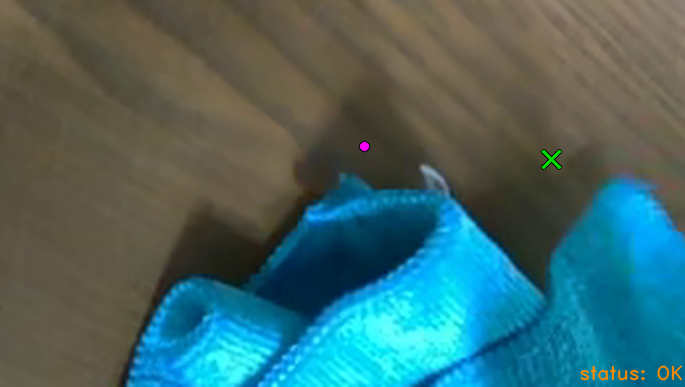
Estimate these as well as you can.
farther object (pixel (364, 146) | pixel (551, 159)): Pixel (551, 159).
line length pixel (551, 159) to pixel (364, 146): 7.1cm.
